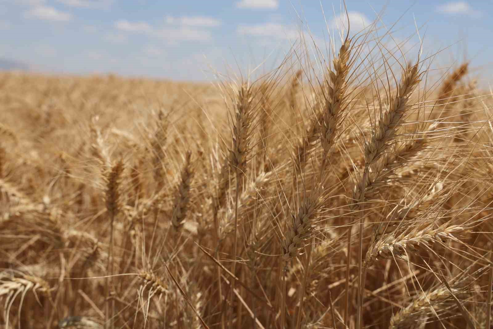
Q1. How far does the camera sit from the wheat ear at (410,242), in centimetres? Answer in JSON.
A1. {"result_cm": 31.5}

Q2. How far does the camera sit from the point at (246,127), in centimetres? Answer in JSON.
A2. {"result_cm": 37.5}

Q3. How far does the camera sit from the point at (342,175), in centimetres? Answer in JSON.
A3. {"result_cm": 43.3}

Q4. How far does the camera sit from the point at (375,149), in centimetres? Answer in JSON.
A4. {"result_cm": 32.1}

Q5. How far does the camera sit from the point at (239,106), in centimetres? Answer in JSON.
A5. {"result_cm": 37.8}

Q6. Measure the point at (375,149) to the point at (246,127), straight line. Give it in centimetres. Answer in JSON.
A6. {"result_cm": 11.5}

